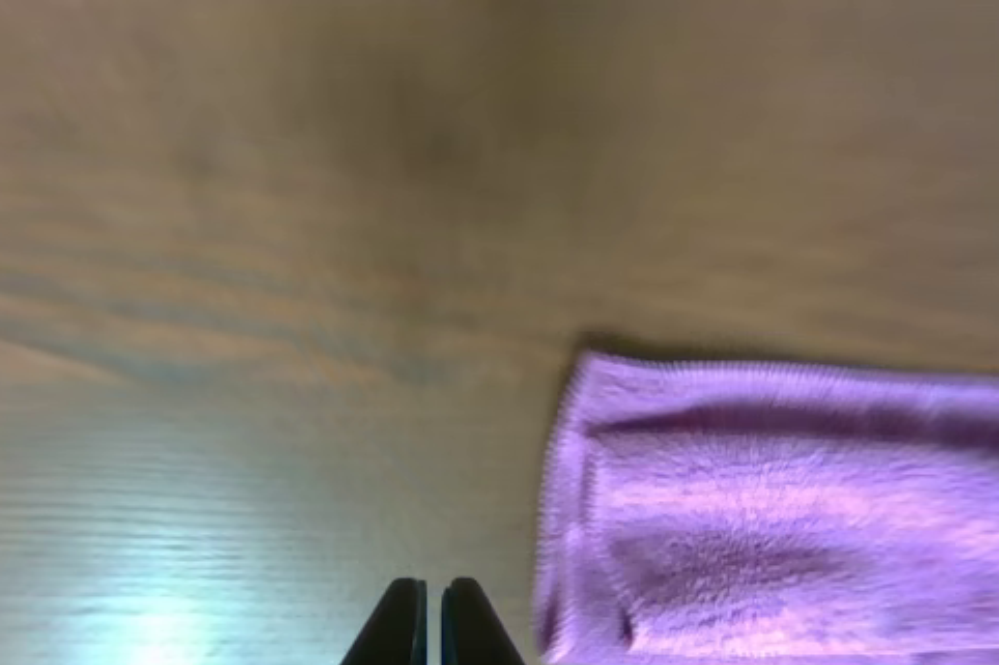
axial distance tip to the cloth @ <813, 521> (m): 0.131
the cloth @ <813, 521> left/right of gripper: right
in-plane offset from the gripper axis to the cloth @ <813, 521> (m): right: 0.144 and down: 0.087
